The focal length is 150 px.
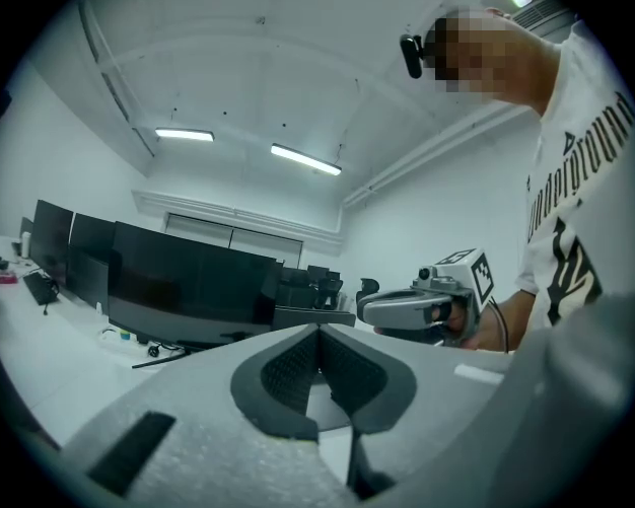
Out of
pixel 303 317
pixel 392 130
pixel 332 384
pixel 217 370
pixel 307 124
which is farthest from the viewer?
pixel 307 124

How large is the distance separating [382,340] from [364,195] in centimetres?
335.2

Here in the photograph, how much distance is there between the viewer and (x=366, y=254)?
9.906 feet

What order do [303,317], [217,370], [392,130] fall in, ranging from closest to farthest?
[217,370] → [303,317] → [392,130]

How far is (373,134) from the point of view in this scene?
2.060m

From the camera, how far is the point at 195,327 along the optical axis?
0.389 metres

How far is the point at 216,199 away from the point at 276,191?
1380mm

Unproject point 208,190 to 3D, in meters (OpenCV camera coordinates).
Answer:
(-2.466, -1.434, 2.879)

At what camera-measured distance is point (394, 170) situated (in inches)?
83.31

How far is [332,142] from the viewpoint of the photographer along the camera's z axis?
2.409 m

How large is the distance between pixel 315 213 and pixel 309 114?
6.970ft

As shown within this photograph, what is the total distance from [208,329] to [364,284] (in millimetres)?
1654

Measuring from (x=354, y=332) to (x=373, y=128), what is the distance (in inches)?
114.26

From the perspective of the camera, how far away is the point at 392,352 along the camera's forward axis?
62mm

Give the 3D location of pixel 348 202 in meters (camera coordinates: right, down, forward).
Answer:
(0.751, -1.256, 3.560)

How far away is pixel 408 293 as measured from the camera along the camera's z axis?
0.192 meters

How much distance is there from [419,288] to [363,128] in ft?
9.218

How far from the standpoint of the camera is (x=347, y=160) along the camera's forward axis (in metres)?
2.787

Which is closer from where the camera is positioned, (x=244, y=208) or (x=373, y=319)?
(x=373, y=319)

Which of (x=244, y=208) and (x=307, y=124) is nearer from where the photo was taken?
(x=307, y=124)

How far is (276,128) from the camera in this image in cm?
221.1

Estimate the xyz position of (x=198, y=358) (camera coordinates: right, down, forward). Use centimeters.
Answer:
(-5.4, 4.8, 5.1)

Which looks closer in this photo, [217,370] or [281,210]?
[217,370]
